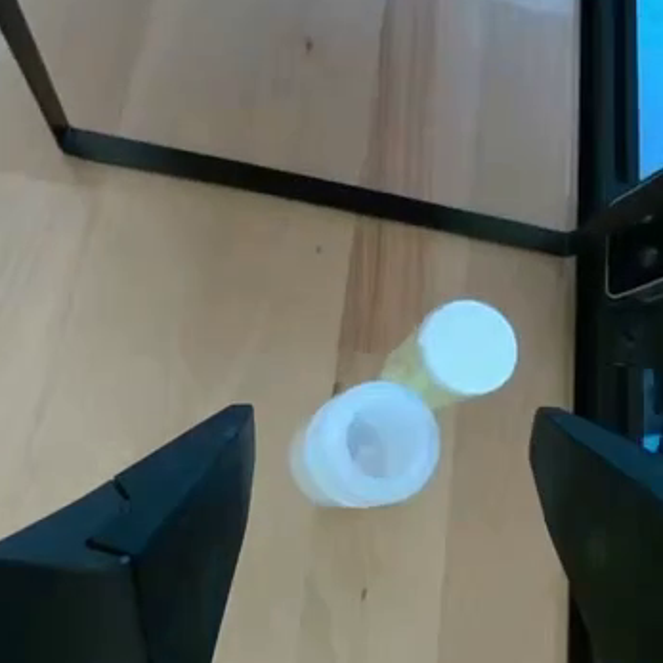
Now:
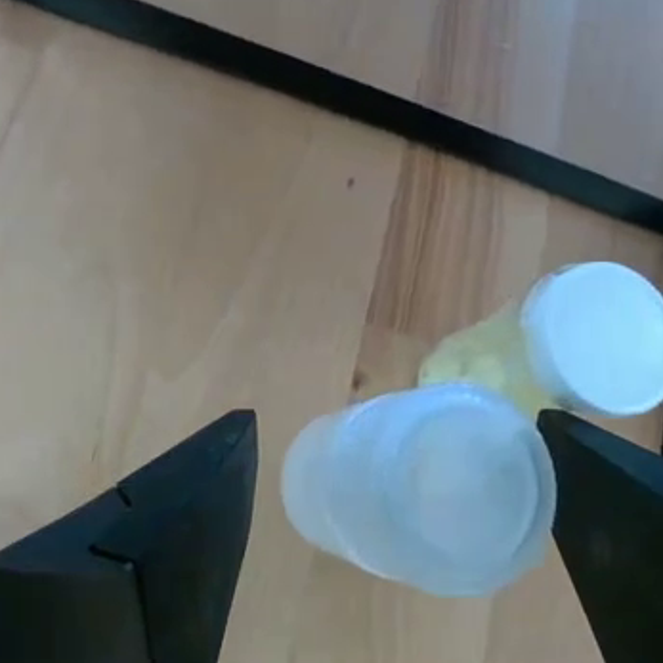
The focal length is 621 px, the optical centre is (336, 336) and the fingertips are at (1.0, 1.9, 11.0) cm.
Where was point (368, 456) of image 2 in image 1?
[325, 433]
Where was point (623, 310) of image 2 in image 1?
[477, 329]
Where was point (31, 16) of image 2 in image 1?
[89, 167]
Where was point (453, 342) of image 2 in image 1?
[393, 356]
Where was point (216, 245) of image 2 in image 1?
[229, 307]
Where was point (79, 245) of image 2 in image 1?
[139, 319]
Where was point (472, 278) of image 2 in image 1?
[413, 306]
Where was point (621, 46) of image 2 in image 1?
[516, 119]
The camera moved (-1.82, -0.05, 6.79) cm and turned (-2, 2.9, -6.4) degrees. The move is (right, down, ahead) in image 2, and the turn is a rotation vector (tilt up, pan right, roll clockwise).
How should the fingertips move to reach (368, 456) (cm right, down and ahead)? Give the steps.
Match in image 1: (325, 433)
Lens distortion: small
Corrected for the turn = (325, 433) rotated by (2, -2.9, 6.4) degrees = (284, 408)
Disparity in x = 284 - 368 = -84 px
Pixels from centre = 284 - 336 = -52 px
Depth = (focal length * move right - pixels from centre * move ahead) / disparity = (621 * (-1.82) - (-52) * 6.79) / (-84) = (-1130.22 - (-353.08)) / (-84) = -777.14 / (-84) = 9.3 cm
Right of the camera = (x - centre x) * depth / focal length = (368 - 336) * 9.3 / 621 = 0.5 cm
Down from the camera = (y - centre y) * depth / focal length = (456 - 336) * 9.3 / 621 = 1.8 cm
Offset = (right, down, depth) - fingertips = (0.5, 1.8, 9.3) - (1.0, 1.9, 11.0) = (-0.5, -0.1, -1.7) cm
Would closing now pinch that exact spot? yes
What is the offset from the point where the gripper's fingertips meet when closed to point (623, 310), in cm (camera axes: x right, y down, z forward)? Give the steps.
Match in image 1: (477, 329)
Lens distortion: small
Corrected for the turn = (477, 329) rotated by (2, -2.9, 6.4) degrees = (446, 321)
Disparity in x = 446 - 623 = -177 px
Pixels from centre = 446 - 336 = 110 px
Depth = (focal length * move right - pixels from centre * move ahead) / disparity = (621 * (-1.82) - 110 * 6.79) / (-177) = (-1130.22 - 746.9) / (-177) = -1877.12 / (-177) = 10.6 cm
Right of the camera = (x - centre x) * depth / focal length = (623 - 336) * 10.6 / 621 = 4.9 cm
Down from the camera = (y - centre y) * depth / focal length = (310 - 336) * 10.6 / 621 = -0.4 cm
Offset = (right, down, depth) - fingertips = (4.9, -0.4, 10.6) - (1.0, 1.9, 11.0) = (3.9, -2.3, -0.4) cm
Would closing now pinch that exact spot? no
